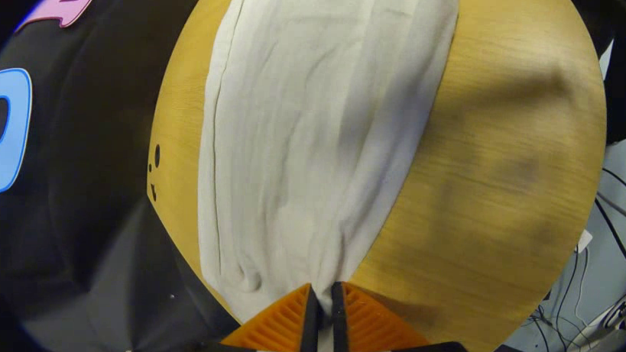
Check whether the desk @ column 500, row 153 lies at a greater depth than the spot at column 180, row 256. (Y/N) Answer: N
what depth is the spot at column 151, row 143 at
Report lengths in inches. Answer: In camera coordinates, the spot at column 151, row 143 has a depth of 22.0 inches.
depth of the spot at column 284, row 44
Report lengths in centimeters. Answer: From the viewpoint of this photo, the spot at column 284, row 44 is 16.6 centimeters away.
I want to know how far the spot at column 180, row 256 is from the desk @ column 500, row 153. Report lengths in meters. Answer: Taking depth into account, the spot at column 180, row 256 and the desk @ column 500, row 153 are 0.729 meters apart.
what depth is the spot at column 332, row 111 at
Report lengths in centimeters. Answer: The estimated depth of the spot at column 332, row 111 from the camera is 14.1 centimeters.
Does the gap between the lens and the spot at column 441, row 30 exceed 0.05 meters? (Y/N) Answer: Y
